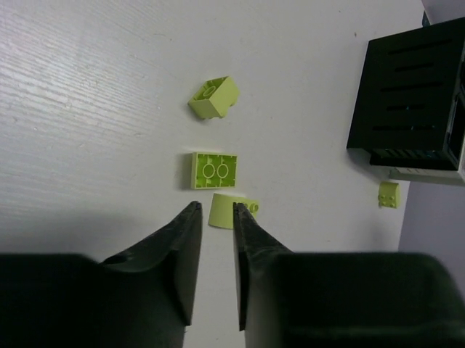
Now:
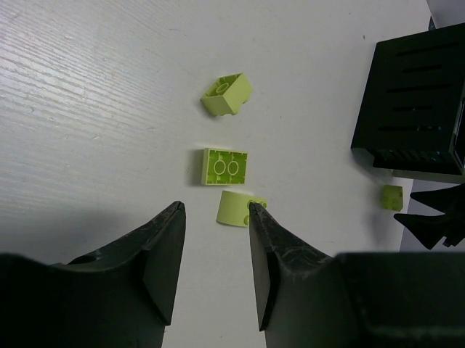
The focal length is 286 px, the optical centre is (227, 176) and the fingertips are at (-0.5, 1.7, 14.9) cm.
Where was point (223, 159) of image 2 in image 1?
[212, 163]
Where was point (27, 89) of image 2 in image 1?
[10, 99]
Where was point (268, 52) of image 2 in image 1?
[256, 53]
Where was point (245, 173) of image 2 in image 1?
[235, 176]
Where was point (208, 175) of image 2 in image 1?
[197, 178]
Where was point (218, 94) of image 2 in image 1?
[205, 98]
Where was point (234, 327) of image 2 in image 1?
[228, 329]
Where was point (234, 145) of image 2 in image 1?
[223, 148]
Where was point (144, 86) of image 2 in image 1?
[129, 92]
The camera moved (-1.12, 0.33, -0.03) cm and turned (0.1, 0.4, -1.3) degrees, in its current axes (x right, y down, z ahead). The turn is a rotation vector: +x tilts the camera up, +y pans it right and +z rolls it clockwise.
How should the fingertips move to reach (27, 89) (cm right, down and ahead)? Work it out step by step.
Same point in image 1: (10, 99)
Lens distortion: small
With the camera's turn undone = (10, 99) rotated by (-0.1, -0.4, 1.3) degrees = (9, 94)
Disparity in x = 9 − 27 = -18 px
Pixels from centre = 9 − 227 = -218 px
Depth = (focal length × move right − pixels from centre × move ahead) ÷ disparity = (286 × (-1.12) − (-218) × (-0.03)) ÷ (-18) = (-320.32 − 6.54) ÷ (-18) = -326.86 ÷ (-18) = 18.2 cm
Right of the camera ≈ -12.9 cm
Down from the camera ≈ -5.6 cm
Offset = (right, down, depth) − fingertips = (-12.9, -5.6, 18.2) − (-0.5, 1.7, 14.9) = (-12.4, -7.3, 3.3) cm
Is that point where the fingertips would close? no
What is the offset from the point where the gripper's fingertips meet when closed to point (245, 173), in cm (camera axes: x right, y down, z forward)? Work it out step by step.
Same point in image 1: (235, 176)
Lens distortion: small
With the camera's turn undone = (235, 176) rotated by (-0.1, -0.4, 1.3) degrees = (233, 177)
Disparity in x = 233 − 245 = -12 px
Pixels from centre = 233 − 227 = 6 px
Depth = (focal length × move right − pixels from centre × move ahead) ÷ disparity = (286 × (-1.12) − 6 × (-0.03)) ÷ (-12) = (-320.32 − (-0.18)) ÷ (-12) = -320.14 ÷ (-12) = 26.7 cm
Right of the camera = (x − centre x) × depth ÷ focal length = (245 − 227) × 26.7 ÷ 286 = 1.7 cm
Down from the camera = (y − centre y) × depth ÷ focal length = (173 − 176) × 26.7 ÷ 286 = -0.3 cm
Offset = (right, down, depth) − fingertips = (1.7, -0.3, 26.7) − (-0.5, 1.7, 14.9) = (2.2, -2.0, 11.8) cm
Is that point where the fingertips would close? no
